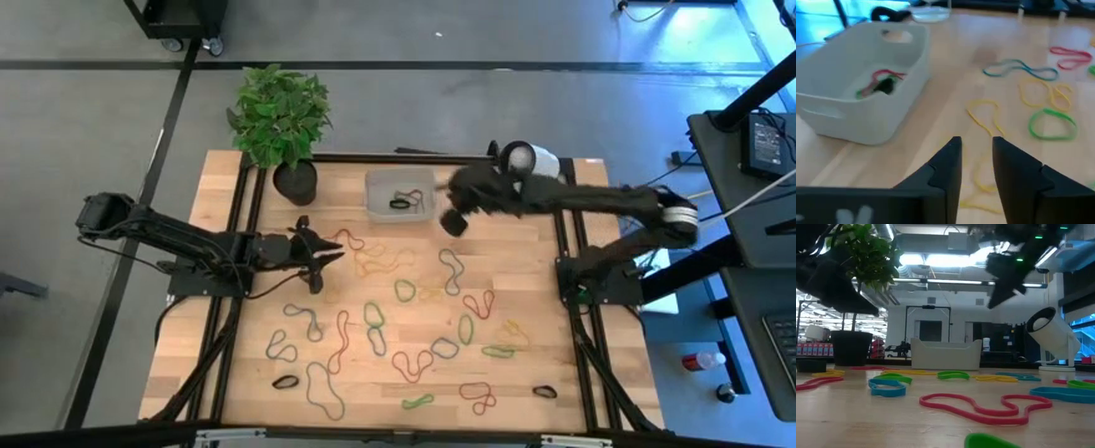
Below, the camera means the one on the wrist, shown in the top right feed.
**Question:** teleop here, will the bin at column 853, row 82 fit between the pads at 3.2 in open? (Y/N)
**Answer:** N

